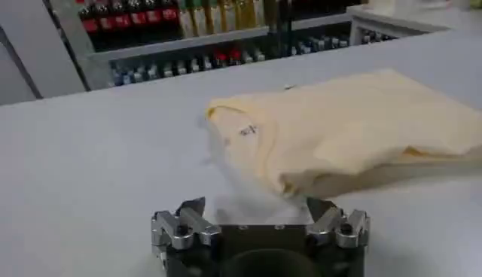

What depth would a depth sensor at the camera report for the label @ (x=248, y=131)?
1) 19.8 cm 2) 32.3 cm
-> 2
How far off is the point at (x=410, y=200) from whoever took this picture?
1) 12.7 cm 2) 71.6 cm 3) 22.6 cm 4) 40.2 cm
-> 3
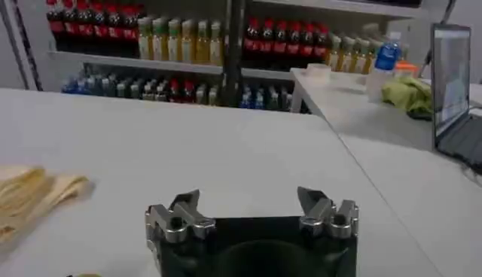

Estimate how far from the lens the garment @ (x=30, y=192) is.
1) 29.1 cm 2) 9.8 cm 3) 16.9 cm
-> 1
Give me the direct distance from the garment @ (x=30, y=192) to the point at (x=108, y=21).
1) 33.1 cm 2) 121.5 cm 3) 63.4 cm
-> 2
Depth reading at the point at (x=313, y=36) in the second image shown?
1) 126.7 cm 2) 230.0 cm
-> 1
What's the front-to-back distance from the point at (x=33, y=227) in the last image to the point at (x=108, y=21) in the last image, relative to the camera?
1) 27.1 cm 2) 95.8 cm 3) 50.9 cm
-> 2
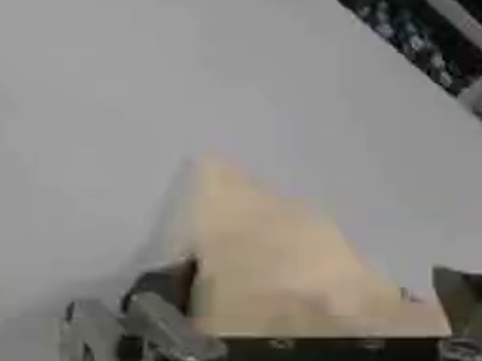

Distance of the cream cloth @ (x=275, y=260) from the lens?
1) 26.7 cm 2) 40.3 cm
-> 1
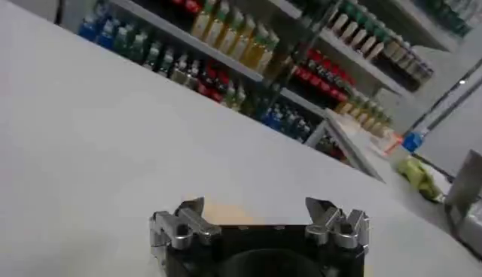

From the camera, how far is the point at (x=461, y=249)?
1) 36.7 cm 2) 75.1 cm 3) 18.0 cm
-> 2
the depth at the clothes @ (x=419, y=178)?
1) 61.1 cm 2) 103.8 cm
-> 2
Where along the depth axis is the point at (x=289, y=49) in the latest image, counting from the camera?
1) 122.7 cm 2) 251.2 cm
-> 1
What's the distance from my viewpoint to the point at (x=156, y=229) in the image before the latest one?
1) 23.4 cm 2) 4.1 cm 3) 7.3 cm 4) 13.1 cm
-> 1
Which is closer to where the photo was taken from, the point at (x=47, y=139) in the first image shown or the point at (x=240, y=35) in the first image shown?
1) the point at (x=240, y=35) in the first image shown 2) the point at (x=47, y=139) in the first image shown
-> 2
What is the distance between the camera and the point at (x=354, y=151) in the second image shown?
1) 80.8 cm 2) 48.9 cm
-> 2
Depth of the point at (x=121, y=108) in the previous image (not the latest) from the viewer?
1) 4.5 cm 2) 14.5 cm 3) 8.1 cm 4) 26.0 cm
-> 4
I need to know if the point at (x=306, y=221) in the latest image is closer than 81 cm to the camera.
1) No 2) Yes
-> 2
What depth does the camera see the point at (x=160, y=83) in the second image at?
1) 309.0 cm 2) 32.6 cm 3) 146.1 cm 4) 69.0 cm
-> 3
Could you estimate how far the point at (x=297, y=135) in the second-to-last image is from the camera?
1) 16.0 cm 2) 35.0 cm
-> 2
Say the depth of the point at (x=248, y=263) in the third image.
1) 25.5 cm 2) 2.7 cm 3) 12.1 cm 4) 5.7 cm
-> 1
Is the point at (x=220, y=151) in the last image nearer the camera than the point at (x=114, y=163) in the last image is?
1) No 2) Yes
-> 1
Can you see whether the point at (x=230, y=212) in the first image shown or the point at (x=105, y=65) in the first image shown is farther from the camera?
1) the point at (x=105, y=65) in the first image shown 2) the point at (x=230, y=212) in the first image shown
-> 1
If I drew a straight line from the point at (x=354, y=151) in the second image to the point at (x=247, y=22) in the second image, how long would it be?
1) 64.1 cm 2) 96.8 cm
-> 2
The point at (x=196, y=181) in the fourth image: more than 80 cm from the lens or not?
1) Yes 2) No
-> 2
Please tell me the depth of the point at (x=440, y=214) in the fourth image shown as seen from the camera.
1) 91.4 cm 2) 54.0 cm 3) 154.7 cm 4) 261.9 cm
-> 1
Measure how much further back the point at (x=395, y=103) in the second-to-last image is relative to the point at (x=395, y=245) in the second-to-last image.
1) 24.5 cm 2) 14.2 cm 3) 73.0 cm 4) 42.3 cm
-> 2
